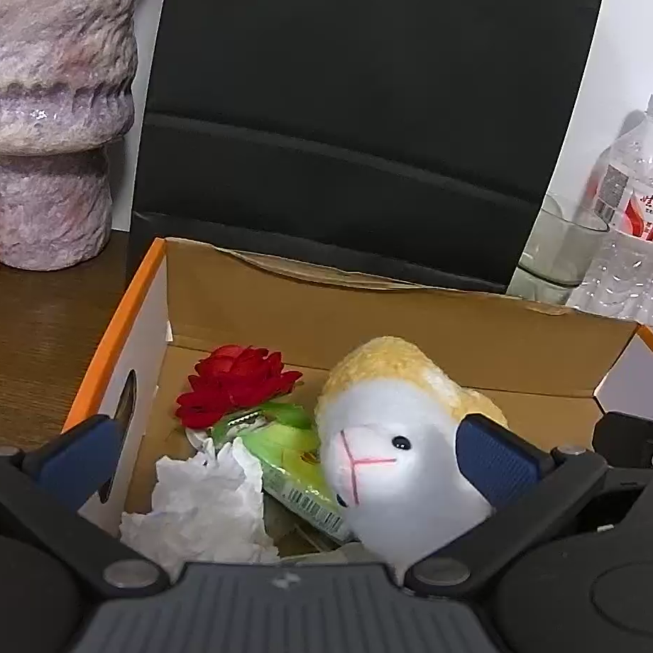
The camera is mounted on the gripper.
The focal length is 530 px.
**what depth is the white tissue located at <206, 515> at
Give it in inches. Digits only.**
6.7

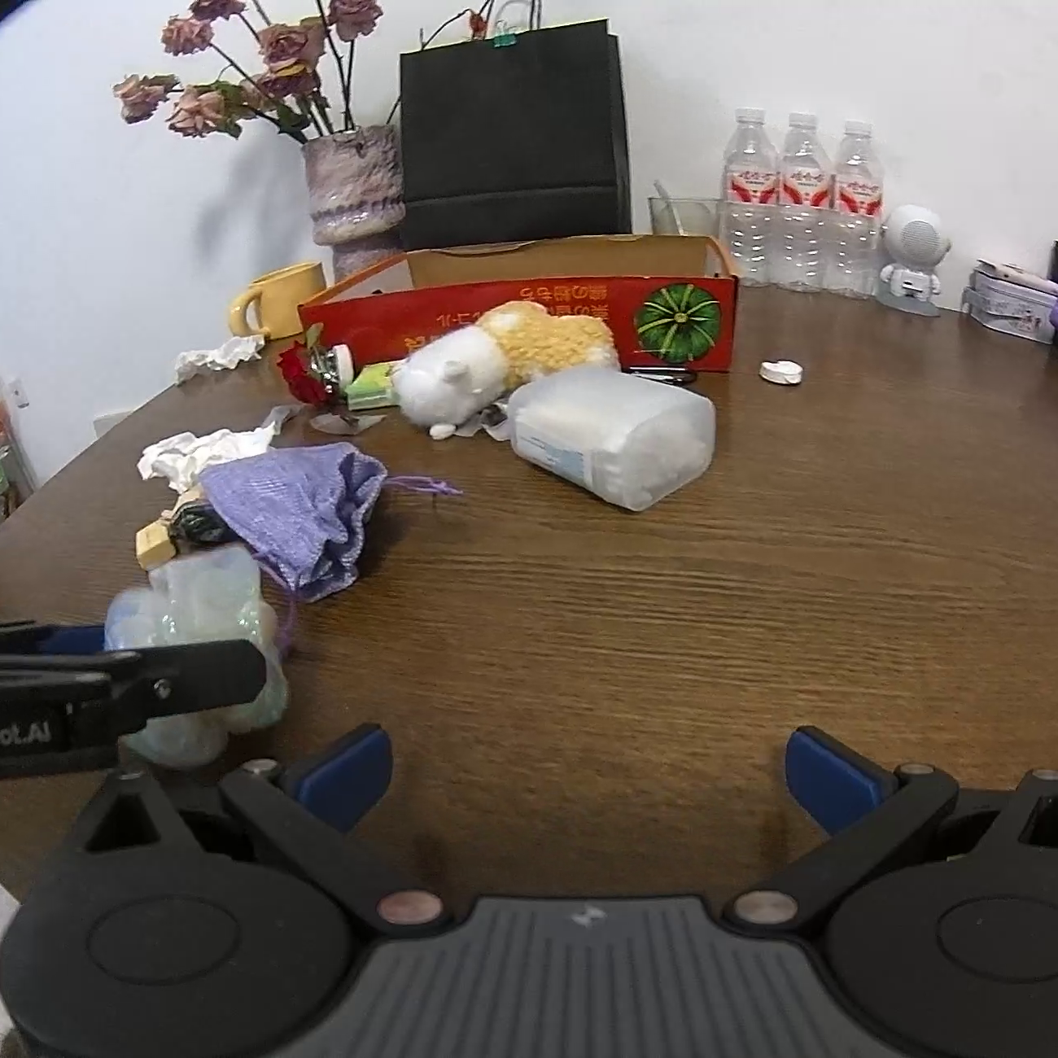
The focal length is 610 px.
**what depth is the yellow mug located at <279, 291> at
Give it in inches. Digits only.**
22.5

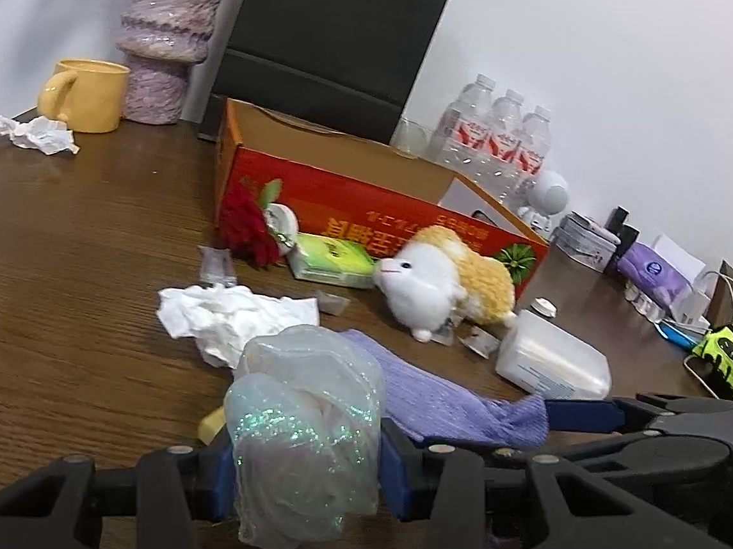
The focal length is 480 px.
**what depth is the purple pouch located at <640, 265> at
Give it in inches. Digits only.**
27.7

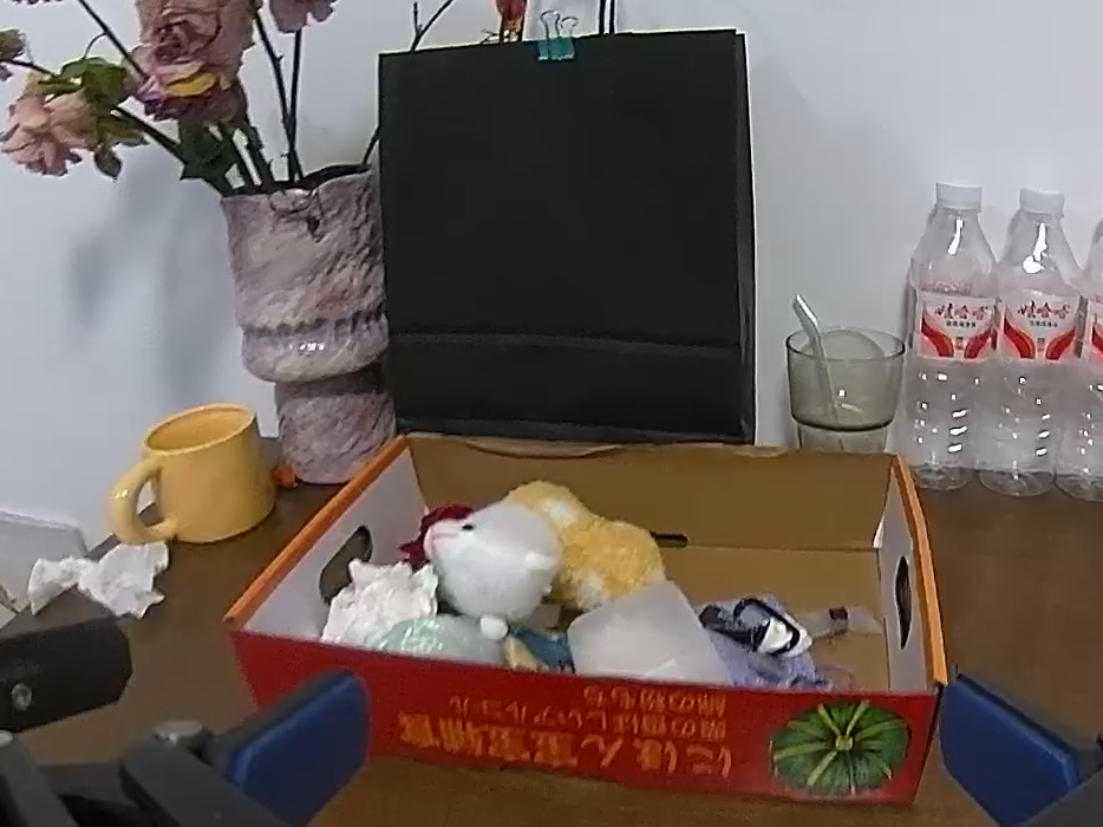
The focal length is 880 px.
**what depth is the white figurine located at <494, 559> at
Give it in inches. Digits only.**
16.2

